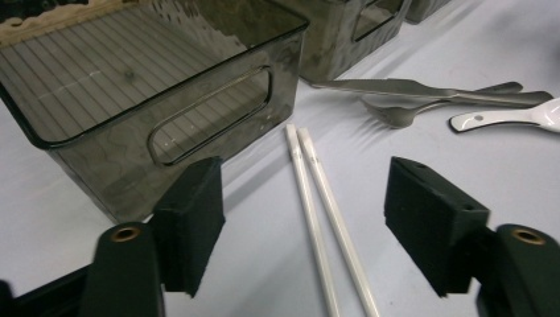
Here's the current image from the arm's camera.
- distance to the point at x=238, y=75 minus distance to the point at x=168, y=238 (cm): 8.9
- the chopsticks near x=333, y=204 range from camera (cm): 18.7
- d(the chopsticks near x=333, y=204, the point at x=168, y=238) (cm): 13.4
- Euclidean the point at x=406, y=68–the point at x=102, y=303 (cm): 30.7
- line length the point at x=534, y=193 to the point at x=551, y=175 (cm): 2.8
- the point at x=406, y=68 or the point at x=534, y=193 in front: point at x=534, y=193
